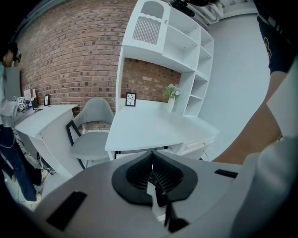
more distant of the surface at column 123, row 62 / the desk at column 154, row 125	The surface at column 123, row 62
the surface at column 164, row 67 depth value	74.8 cm
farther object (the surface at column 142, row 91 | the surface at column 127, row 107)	The surface at column 142, row 91
